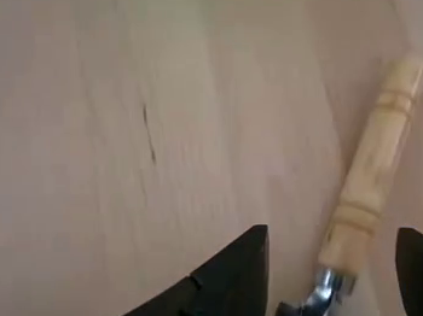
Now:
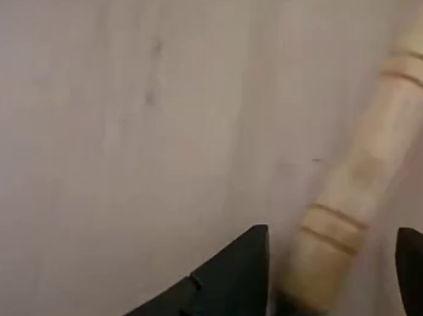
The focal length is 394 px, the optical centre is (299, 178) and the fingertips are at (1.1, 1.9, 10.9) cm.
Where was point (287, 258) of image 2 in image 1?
[323, 240]
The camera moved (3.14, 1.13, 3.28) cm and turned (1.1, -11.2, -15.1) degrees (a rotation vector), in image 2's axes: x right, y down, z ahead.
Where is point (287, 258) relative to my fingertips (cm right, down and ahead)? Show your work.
In image 1: (323, 240)
Lens distortion: small
With the camera's turn undone = (323, 240) rotated by (-1.1, 11.2, 15.1) degrees = (383, 264)
Shift in x = 383 − 287 = 96 px
Pixels from centre = 383 − 299 = 84 px
Depth = (focal length × move right − pixels from centre × move ahead) / shift = (394 × 3.14 − 84 × 3.28) / 96 = (1237.16 − 275.52) / 96 = 961.64 / 96 = 10.0 cm
Right of the camera = (x − centre x) × depth / focal length = (287 − 299) × 10.0 / 394 = -0.3 cm
Down from the camera = (y − centre y) × depth / focal length = (258 − 178) × 10.0 / 394 = 2.0 cm
From the fingertips = (right, down, depth) − fingertips = (-0.3, 2.0, 10.0) − (1.1, 1.9, 10.9) = (-1.4, 0.1, -0.9) cm
Between the fingers? yes
